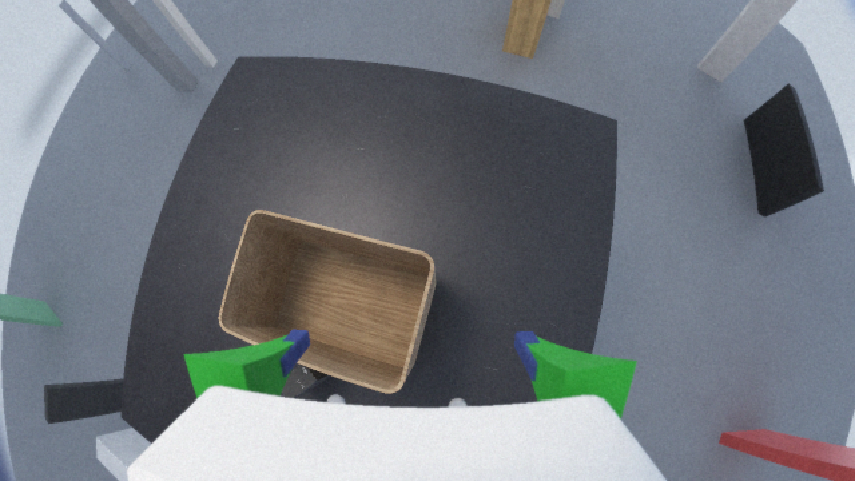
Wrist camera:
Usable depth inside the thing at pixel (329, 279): 0.129m
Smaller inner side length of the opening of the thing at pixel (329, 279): 0.122m
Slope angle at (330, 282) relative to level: 0 degrees
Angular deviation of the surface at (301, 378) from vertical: 90 degrees
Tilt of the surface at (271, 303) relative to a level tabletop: 90 degrees
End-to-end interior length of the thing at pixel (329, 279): 0.189m
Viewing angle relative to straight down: 13 degrees
